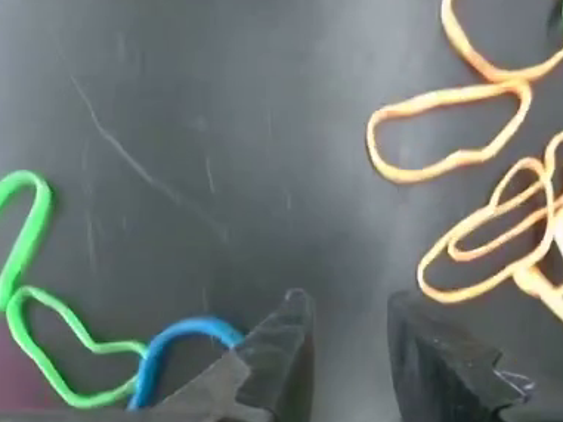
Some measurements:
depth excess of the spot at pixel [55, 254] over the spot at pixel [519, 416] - 17.0cm
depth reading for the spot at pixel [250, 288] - 21.6cm
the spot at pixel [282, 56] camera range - 21.9cm
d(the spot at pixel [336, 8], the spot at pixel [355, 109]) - 4.7cm
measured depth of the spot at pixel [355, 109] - 21.5cm
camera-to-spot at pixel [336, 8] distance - 21.8cm
